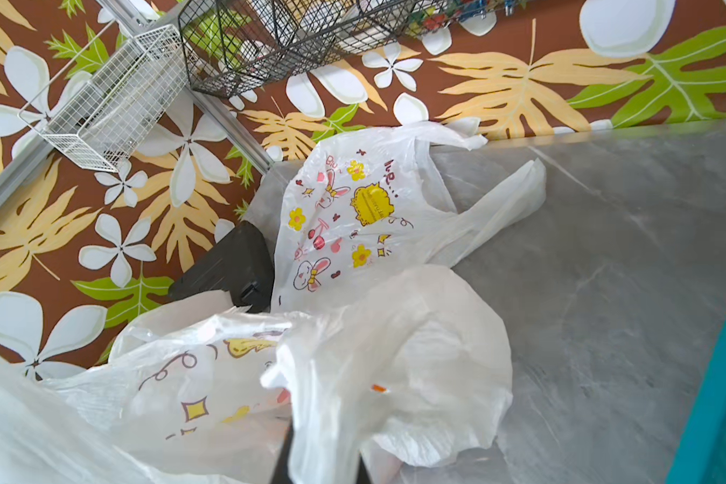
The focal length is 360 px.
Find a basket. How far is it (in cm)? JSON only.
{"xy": [108, 116], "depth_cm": 62.2}
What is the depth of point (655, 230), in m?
0.39
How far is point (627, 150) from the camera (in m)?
0.45
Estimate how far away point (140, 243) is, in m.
0.79
